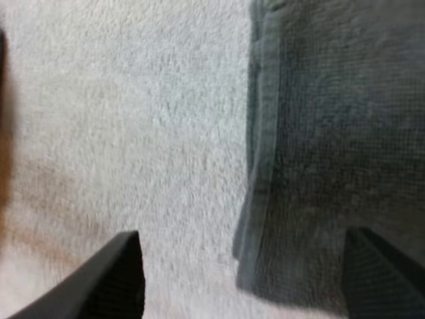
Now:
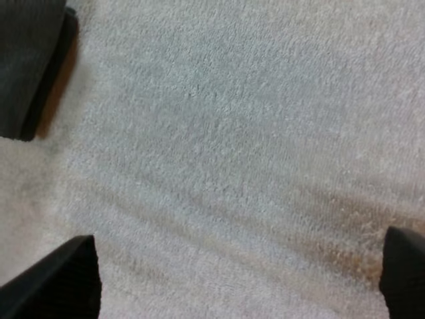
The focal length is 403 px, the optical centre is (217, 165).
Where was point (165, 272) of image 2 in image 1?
out of view
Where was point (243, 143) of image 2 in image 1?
[247, 186]
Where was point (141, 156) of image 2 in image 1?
[114, 213]
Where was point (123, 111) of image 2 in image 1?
[81, 152]
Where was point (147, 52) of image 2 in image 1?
[92, 63]
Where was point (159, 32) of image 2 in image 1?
[102, 31]
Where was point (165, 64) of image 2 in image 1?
[118, 78]
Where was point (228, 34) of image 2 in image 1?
[194, 17]
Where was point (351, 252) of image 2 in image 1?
out of view
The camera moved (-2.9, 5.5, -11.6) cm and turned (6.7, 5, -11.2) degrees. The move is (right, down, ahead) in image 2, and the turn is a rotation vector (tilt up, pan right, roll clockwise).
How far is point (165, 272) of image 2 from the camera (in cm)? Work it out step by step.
Same point in image 1: out of view, so can't triangulate
Depth ~ 34.1 cm
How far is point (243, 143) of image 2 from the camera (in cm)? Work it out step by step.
Same point in image 1: (247, 186)
Lens distortion: small
With the camera's turn undone = (247, 186) rotated by (-6.7, -5, 11.2) degrees = (203, 235)
Shift in y = 235 - 143 = 92 px
Pixels from centre = 235 - 165 = 70 px
Depth = (focal length * move down - pixels from centre * move ahead) / shift = (403 * 5.5 - 70 * (-11.6)) / 92 = (2216.5 - (-812)) / 92 = 3028.5 / 92 = 32.9 cm
